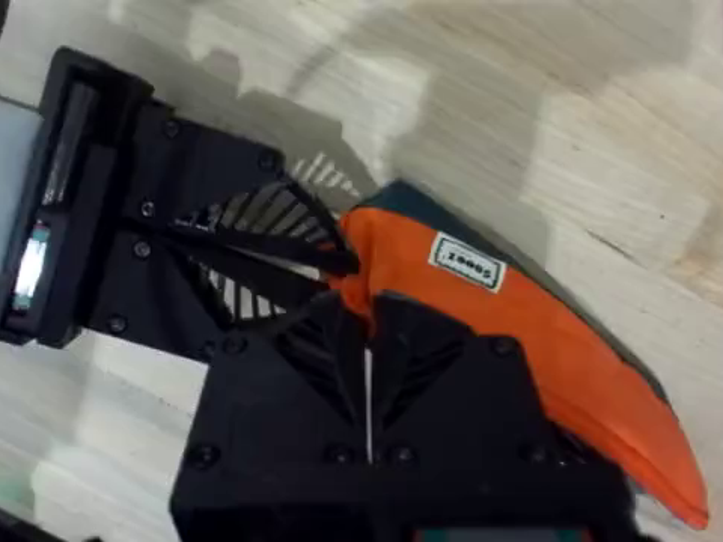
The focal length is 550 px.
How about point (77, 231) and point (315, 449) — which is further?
point (77, 231)

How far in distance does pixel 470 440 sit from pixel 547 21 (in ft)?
0.76

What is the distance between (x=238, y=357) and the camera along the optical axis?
0.462 feet

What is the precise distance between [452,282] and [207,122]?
0.16 meters

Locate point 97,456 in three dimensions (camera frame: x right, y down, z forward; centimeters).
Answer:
(-18.2, 12.8, 38.2)

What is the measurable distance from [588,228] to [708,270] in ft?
0.23

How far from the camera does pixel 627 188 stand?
290 mm

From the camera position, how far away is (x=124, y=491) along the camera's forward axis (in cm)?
38.9

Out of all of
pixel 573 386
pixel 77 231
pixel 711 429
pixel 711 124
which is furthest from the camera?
pixel 711 429

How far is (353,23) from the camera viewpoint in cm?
27.8

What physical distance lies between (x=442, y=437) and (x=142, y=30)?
10.72 inches

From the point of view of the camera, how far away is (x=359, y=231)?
0.844ft

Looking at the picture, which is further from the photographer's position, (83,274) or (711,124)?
(711,124)

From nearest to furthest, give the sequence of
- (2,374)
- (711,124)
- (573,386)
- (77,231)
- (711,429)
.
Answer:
(77,231)
(573,386)
(711,124)
(711,429)
(2,374)

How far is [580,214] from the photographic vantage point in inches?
11.68

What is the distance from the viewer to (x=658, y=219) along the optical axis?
0.29 meters

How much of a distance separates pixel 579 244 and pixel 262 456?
241mm

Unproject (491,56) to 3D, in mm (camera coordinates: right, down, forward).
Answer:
(66, -109, 277)

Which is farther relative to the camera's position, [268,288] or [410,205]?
[410,205]

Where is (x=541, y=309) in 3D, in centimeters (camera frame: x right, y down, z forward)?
(8.6, 1.8, 26.3)

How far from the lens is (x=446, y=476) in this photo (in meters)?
0.10

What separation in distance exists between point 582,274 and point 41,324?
0.856ft

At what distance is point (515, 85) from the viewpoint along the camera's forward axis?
279mm
